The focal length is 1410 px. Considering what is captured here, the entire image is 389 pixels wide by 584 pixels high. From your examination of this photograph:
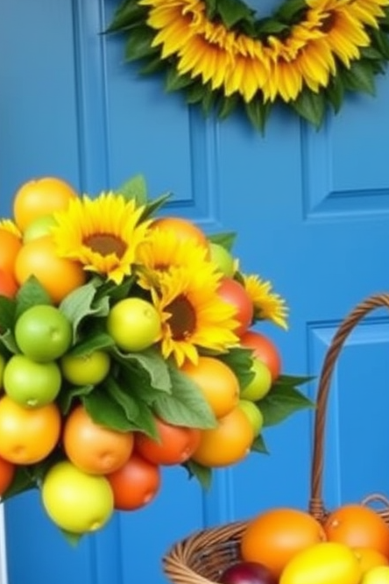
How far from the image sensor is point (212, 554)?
150 centimetres

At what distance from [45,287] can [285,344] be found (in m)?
1.44

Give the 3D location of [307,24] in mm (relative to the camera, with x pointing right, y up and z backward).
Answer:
(194, 462, -2490)

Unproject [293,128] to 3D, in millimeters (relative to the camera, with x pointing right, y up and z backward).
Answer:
(178, 293, -2572)

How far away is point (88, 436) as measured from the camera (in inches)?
45.0

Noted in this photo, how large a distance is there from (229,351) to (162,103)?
1.30m

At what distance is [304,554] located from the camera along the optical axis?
4.31 ft

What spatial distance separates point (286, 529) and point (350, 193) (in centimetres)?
131

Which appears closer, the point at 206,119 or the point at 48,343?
the point at 48,343

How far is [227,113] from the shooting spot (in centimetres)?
251

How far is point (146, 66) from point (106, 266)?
137cm

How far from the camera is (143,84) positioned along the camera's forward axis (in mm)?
2503

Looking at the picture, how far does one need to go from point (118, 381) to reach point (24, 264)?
4.9 inches

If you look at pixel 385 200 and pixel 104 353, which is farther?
pixel 385 200

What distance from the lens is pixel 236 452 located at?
1.26 metres

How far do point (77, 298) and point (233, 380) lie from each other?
0.54 ft

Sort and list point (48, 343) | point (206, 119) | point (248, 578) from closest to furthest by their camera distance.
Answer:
point (48, 343) < point (248, 578) < point (206, 119)

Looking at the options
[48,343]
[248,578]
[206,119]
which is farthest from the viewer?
[206,119]

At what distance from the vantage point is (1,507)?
2344 mm

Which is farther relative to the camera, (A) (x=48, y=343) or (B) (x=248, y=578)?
(B) (x=248, y=578)

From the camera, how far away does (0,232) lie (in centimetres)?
124

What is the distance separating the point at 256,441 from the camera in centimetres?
136

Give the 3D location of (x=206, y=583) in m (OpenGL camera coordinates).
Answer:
(0.01, -0.27, -1.29)
